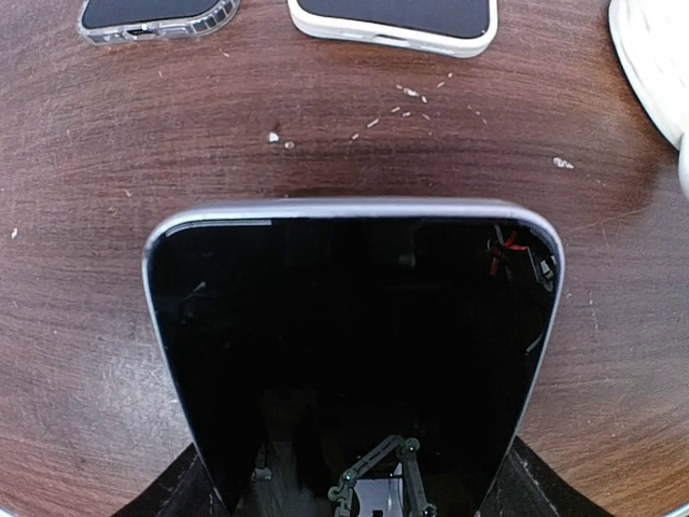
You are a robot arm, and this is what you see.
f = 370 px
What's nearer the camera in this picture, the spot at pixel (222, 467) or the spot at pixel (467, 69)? The spot at pixel (222, 467)
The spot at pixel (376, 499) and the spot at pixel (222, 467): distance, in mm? 41 millimetres
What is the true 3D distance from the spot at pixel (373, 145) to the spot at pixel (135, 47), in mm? 106 millimetres
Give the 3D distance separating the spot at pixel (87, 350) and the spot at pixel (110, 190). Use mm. 61 millimetres
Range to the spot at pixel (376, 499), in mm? 81 millimetres
